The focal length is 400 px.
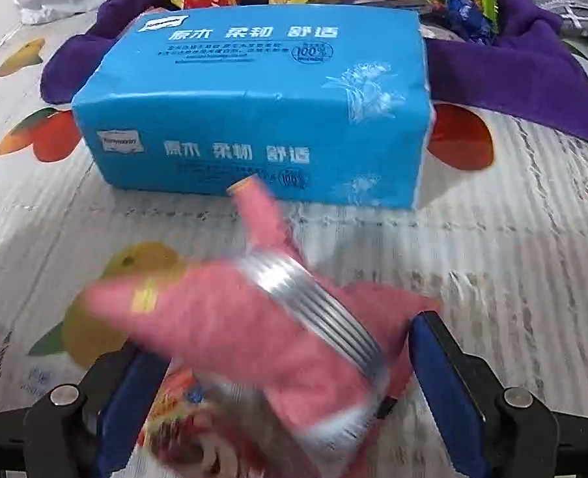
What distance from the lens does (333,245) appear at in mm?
166

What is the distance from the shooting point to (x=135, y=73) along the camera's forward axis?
155 mm

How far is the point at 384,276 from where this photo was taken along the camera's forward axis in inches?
6.15

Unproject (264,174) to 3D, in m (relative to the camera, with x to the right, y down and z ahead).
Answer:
(-0.013, -0.027, 0.169)

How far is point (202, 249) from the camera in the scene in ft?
0.559

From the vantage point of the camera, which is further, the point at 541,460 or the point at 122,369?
the point at 122,369

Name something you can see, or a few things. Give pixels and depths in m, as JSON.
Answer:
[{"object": "blue tissue pack", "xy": [256, 101], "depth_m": 0.140}, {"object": "fruit-print tablecloth", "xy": [575, 251], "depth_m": 0.152}, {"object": "pink snack packet", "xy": [256, 328], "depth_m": 0.090}]

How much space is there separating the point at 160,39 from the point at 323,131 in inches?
3.66

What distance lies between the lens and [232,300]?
9.0 cm

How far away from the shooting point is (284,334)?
0.091 meters

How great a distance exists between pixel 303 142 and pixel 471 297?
0.090 m

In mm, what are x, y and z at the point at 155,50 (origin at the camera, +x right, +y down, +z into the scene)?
(-63, -84, 160)

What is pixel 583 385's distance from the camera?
0.389ft

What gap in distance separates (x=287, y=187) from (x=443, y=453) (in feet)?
0.404

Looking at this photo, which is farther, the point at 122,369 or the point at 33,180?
the point at 33,180

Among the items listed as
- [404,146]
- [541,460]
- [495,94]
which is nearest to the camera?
[541,460]

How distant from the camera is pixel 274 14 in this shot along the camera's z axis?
0.169 metres

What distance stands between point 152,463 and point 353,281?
103mm
